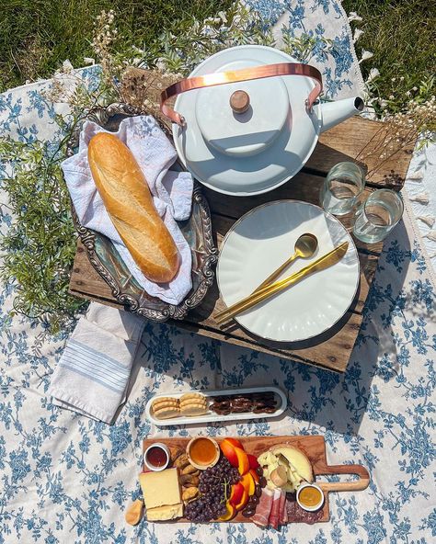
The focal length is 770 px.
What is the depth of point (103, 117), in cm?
144.6
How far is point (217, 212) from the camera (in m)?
1.487
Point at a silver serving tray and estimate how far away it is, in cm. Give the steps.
Pixel: (115, 261)
Edges: (93, 110), (179, 318)
Apparent span = √((179 - 93)² + (318 - 110)²) = 225 px
Actual span ≈ 41.8 cm
Depth = focal length × actual span / apparent span = 770 × 41.8 / 225 = 143.0 cm
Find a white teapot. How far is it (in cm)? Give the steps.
Pixel: (249, 119)
Edges: (174, 135), (358, 96)
Apparent span = √((358 - 174)² + (135 - 96)²) = 188 px
Actual span ≈ 31.5 cm
Depth = focal length × actual span / apparent span = 770 × 31.5 / 188 = 129.0 cm
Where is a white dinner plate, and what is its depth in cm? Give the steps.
Pixel: (270, 252)
Edges: (248, 211), (327, 327)
Apparent span = √((327 - 248)² + (327 - 211)²) = 140 px
Actual span ≈ 26.0 cm
Depth = focal length × actual span / apparent span = 770 × 26.0 / 140 = 143.0 cm
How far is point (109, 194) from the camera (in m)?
1.398
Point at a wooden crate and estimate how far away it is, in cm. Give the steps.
Pixel: (304, 191)
Edges: (172, 323), (409, 161)
Apparent span = √((409 - 172)² + (323 - 161)²) = 287 px
Actual span ≈ 54.8 cm
Depth = focal length × actual span / apparent span = 770 × 54.8 / 287 = 147.0 cm
